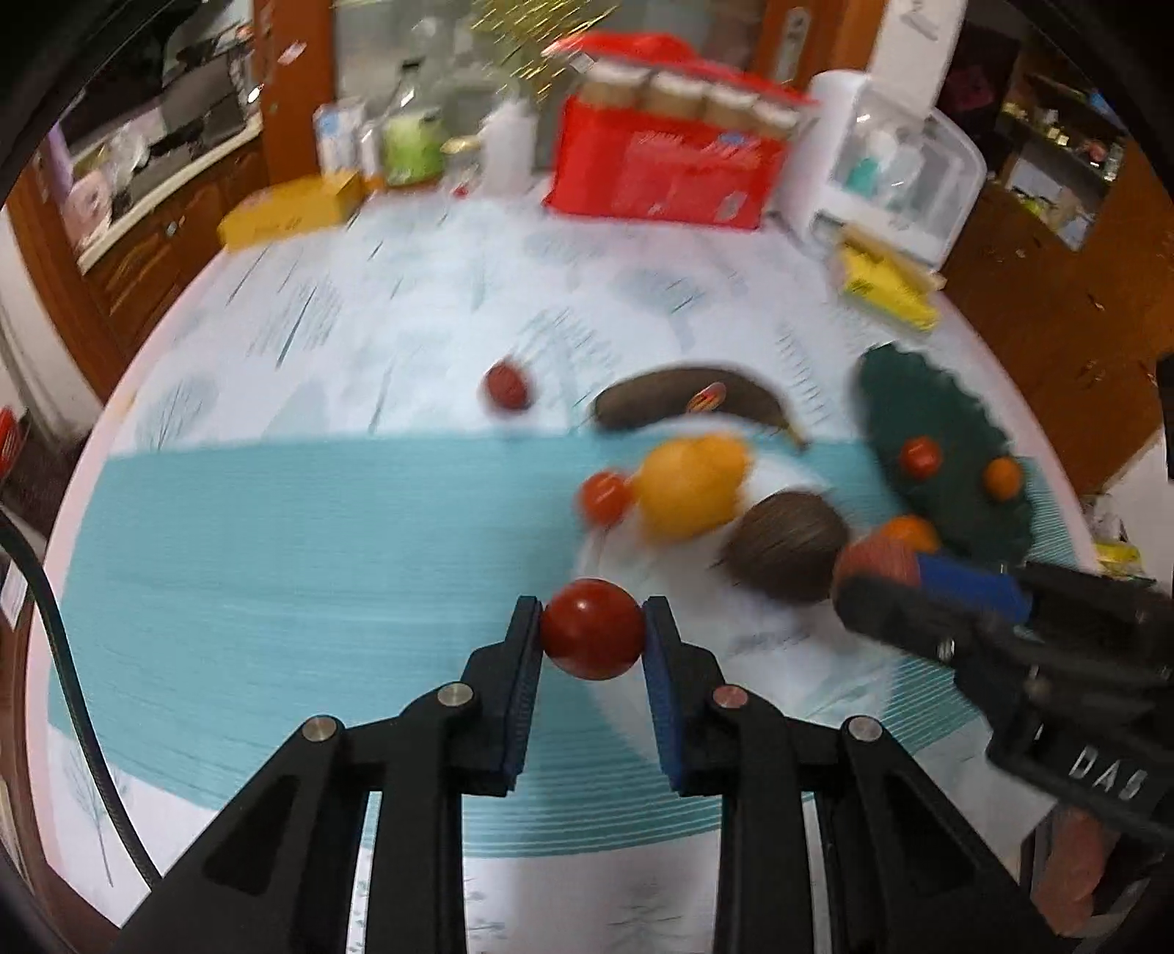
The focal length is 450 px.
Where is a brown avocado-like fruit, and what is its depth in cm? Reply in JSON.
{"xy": [786, 547], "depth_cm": 19.3}
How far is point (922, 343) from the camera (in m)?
0.42
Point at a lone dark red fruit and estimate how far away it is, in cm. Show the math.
Pixel: (507, 387)
Opposite edges: (486, 398), (528, 377)
Size in pixels = √((528 − 486)² + (398 − 377)²) = 47 px
Actual size ≈ 2.7 cm
Distance = focal length × actual size / size in pixels = 450 × 2.7 / 47 = 25.9 cm
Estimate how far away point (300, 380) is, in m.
0.27
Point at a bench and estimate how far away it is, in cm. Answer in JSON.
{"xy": [294, 529], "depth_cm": 21.2}
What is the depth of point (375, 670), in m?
0.18
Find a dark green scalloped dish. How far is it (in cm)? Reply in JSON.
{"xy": [947, 412], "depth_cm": 34.1}
